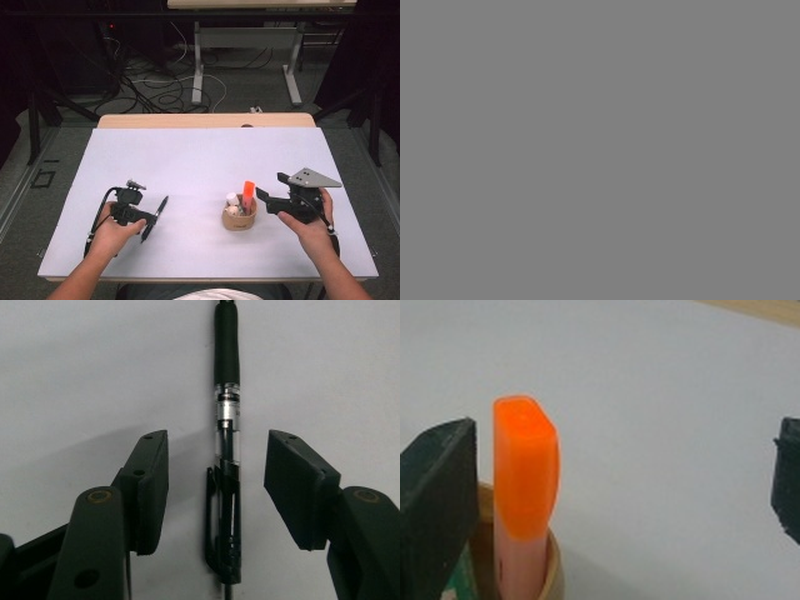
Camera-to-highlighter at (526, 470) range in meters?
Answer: 0.129 m
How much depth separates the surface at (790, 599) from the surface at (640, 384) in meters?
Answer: 0.115 m
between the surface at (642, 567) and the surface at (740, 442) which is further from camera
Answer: The surface at (740, 442)
